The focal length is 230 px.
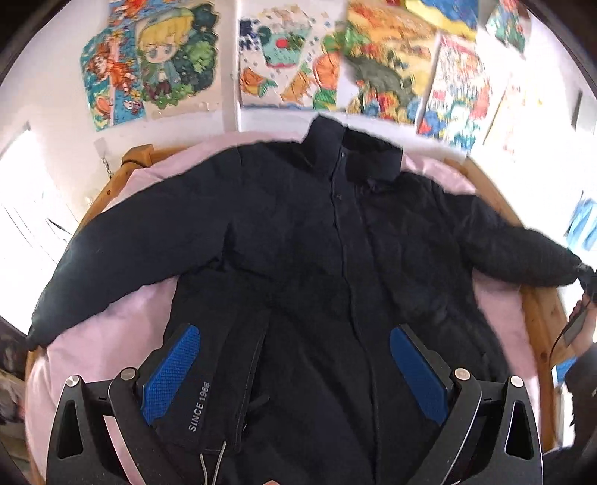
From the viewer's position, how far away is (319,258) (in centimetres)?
38.1

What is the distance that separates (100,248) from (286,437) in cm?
36.1

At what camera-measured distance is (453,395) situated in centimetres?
5.5

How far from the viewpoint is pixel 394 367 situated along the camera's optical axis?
24.6 cm

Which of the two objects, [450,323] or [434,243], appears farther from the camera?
[434,243]

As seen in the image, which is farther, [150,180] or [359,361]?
[150,180]

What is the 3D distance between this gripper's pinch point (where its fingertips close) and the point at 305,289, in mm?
208

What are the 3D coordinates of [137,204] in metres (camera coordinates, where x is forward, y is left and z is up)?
(0.327, 0.276, 0.098)

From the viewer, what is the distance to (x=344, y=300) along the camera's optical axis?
0.331m

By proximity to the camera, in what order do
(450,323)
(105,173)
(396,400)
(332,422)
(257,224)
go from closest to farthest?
(332,422), (396,400), (450,323), (257,224), (105,173)

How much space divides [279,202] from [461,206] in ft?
1.377

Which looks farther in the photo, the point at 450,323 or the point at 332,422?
the point at 450,323

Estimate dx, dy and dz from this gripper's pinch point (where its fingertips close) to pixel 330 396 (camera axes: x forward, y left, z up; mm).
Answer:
(73, -36, -104)

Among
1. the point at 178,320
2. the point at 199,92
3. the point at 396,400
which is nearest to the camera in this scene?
the point at 396,400

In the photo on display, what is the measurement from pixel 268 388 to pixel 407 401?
0.164 meters

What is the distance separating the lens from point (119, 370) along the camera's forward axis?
0.652 ft

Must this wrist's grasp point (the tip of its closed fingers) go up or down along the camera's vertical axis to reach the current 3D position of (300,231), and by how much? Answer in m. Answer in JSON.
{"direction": "up", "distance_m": 0.085}

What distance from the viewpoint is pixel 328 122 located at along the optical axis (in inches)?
16.49

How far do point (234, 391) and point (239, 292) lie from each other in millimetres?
148

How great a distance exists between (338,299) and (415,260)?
0.181m

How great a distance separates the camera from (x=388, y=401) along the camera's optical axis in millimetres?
212

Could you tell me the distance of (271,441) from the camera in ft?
0.522

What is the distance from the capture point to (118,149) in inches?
22.76

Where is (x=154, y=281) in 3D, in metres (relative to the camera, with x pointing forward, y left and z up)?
(0.284, 0.200, -0.030)

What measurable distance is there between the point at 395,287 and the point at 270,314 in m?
0.210

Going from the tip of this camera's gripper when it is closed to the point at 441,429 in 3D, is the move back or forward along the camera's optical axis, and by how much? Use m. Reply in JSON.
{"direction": "back", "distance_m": 0.088}

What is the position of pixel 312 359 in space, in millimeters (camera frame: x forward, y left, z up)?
(236, -19, -109)
